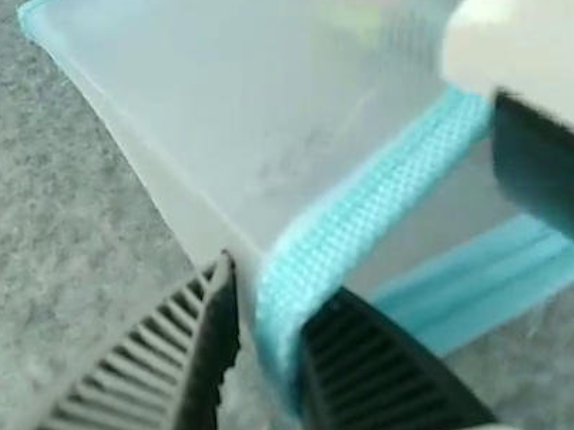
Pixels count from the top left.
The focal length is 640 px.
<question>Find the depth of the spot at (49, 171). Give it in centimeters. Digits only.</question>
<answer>21.6</answer>
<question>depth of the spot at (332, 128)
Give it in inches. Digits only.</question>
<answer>7.8</answer>
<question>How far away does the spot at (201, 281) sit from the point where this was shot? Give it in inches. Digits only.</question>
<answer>4.6</answer>
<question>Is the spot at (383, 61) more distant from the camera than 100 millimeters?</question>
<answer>yes</answer>
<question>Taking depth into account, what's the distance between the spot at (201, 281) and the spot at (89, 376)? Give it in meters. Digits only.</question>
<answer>0.029</answer>
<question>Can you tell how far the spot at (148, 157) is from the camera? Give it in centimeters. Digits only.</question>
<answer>21.0</answer>
